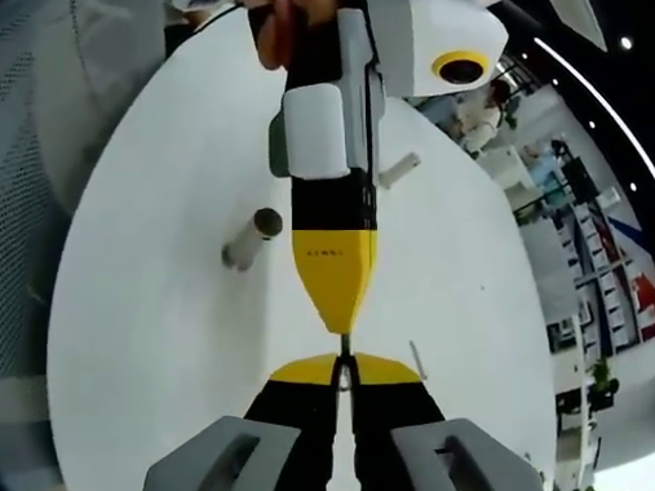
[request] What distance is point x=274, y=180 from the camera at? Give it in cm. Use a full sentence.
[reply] From where the picture was taken, point x=274, y=180 is about 26.4 cm away.
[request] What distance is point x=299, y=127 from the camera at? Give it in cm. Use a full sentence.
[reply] From where the picture was taken, point x=299, y=127 is about 7.9 cm away.
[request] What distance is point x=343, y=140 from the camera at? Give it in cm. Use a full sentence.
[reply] From where the picture was taken, point x=343, y=140 is about 7.9 cm away.
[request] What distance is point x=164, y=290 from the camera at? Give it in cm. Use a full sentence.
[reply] From where the picture was taken, point x=164, y=290 is about 16.5 cm away.
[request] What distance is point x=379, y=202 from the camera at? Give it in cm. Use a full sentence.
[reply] From where the picture was taken, point x=379, y=202 is about 35.6 cm away.
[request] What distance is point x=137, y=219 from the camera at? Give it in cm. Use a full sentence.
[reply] From where the picture was taken, point x=137, y=219 is about 16.9 cm away.
